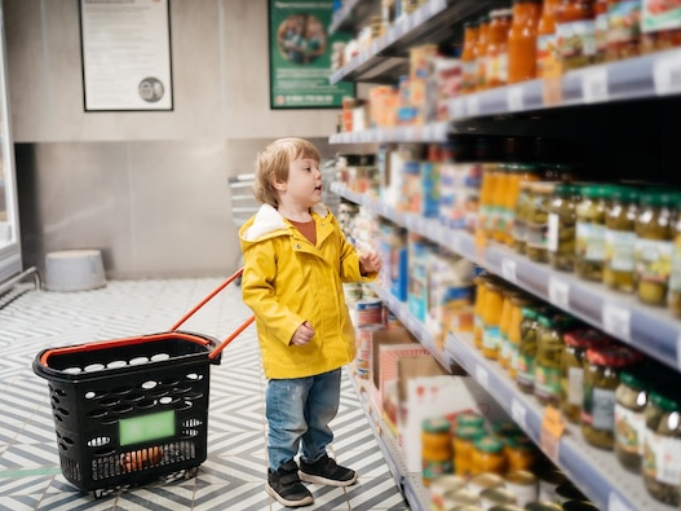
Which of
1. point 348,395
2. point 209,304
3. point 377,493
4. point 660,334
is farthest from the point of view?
point 209,304

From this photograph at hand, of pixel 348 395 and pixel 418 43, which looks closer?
pixel 418 43

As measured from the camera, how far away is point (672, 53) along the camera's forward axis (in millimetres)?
1193

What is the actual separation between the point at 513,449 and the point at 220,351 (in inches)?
46.7

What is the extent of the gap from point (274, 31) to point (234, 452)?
16.8 feet

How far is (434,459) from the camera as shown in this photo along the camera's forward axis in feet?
8.01

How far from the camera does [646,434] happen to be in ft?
5.04

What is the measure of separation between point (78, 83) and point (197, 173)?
56.1 inches

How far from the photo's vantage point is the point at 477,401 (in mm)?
2406

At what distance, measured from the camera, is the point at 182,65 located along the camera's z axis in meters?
7.34

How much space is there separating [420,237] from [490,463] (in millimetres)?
947

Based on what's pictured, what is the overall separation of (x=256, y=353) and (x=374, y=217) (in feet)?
5.60

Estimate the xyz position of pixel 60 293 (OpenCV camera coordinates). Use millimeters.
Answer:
(-2627, 351, 6992)

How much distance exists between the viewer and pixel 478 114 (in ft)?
6.53

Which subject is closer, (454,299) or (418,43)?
(454,299)

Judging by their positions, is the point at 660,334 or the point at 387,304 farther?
the point at 387,304

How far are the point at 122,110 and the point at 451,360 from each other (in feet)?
18.9

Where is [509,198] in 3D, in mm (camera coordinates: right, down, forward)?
(454, -153, 2040)

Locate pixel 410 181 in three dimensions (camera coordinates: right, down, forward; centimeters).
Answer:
(26, -27, 281)

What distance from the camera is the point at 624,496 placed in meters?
1.46

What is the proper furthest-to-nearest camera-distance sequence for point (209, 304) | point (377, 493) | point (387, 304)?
point (209, 304), point (387, 304), point (377, 493)

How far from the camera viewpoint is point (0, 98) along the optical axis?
6.85 metres

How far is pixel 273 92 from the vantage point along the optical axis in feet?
24.5
